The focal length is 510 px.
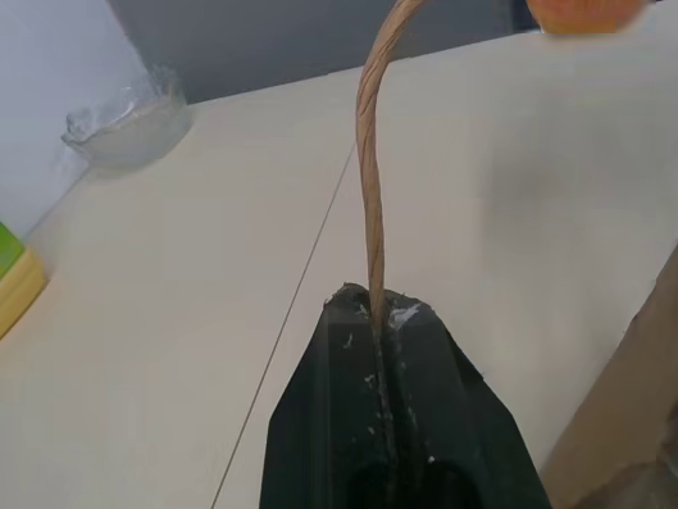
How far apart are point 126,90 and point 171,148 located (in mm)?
170

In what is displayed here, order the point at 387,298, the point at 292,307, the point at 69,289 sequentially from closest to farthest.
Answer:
the point at 387,298 < the point at 292,307 < the point at 69,289

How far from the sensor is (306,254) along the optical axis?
38.4 centimetres

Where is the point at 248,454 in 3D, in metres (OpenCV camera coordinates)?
(-0.050, 0.111, 0.276)

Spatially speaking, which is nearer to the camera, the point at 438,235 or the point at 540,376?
the point at 540,376

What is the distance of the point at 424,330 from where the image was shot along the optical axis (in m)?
0.076

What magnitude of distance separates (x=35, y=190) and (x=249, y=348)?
42.9 centimetres

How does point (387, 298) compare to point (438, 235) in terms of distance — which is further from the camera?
point (438, 235)

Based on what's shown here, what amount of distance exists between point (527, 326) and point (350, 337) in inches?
8.91

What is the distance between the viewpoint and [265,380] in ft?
1.016

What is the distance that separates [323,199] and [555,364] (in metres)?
0.237

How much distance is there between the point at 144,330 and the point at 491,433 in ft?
1.200

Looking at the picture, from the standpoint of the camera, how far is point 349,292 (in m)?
0.088

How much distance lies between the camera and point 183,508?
26.5 centimetres

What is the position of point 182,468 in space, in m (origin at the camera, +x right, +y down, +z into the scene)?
(-0.089, 0.122, 0.282)

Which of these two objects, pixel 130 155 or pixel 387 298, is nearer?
pixel 387 298

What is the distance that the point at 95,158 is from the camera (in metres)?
0.601

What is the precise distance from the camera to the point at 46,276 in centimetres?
49.5

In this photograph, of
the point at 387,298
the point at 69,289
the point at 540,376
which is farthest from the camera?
the point at 69,289

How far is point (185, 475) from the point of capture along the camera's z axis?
10.99 inches

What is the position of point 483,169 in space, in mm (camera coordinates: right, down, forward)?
(108, -63, 381)

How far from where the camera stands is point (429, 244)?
0.346 m

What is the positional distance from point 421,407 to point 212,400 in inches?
10.81
